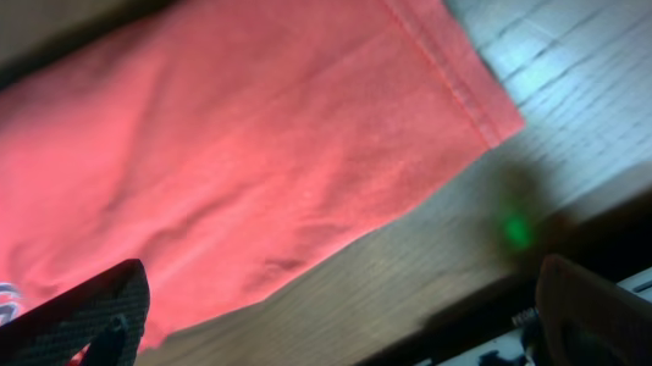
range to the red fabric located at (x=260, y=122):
6.9 inches.
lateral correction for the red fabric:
Left.
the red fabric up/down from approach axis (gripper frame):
Up 0.3 inches.
